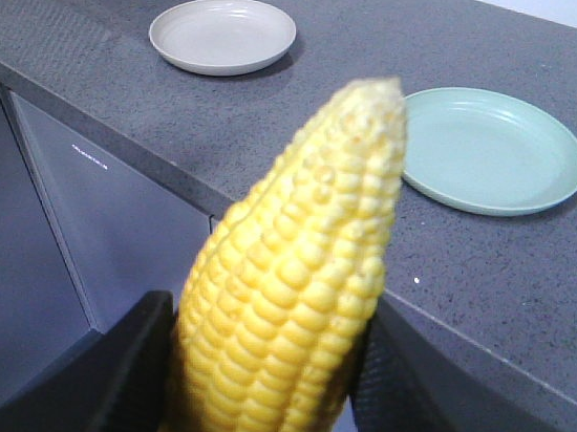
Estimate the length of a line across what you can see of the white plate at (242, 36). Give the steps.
Actual span ≈ 20.6 cm
Edges: (149, 36), (295, 36)
Apparent span = 295 − 149 = 146 px
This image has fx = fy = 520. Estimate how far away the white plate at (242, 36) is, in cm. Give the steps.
Depth = focal length × actual span / apparent span = 520 × 20.6 / 146 = 73.4 cm
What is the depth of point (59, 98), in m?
0.673
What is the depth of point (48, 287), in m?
1.094
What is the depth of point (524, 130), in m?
0.588
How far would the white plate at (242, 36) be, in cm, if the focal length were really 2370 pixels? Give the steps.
Depth = focal length × actual span / apparent span = 2370 × 20.6 / 146 = 334.4 cm
